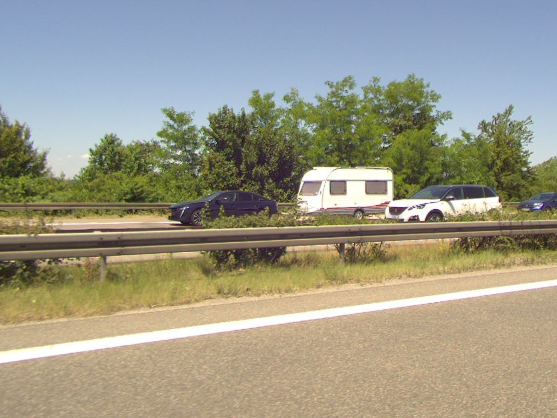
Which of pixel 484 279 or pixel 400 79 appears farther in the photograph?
pixel 400 79

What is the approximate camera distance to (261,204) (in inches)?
326

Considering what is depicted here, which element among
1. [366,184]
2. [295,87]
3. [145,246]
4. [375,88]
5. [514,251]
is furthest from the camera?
[375,88]

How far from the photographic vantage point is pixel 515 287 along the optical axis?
702 cm

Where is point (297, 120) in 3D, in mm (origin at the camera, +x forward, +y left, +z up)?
(36353, -1404, 6291)

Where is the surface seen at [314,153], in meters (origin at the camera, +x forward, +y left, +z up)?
(34.47, -2.52, 3.74)

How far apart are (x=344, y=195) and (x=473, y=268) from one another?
568 inches

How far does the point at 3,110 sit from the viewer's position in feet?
86.8

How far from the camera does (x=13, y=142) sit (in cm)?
2656

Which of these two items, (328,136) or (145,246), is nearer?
(145,246)

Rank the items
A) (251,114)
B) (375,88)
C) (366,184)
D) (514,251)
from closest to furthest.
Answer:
(514,251) → (366,184) → (251,114) → (375,88)

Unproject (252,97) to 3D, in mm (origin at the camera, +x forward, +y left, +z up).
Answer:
(35110, 1848, 7643)

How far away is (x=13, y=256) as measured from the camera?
6.20 metres

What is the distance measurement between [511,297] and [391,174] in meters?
18.1

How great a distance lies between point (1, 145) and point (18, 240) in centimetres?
2321

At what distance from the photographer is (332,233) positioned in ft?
27.6

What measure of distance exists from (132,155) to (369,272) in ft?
88.2

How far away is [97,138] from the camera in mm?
31324

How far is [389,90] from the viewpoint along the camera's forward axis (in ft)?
147

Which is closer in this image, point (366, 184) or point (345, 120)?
point (366, 184)

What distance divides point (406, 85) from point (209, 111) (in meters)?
19.8

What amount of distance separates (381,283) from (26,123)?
25.0 m

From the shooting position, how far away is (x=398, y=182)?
81.0 ft
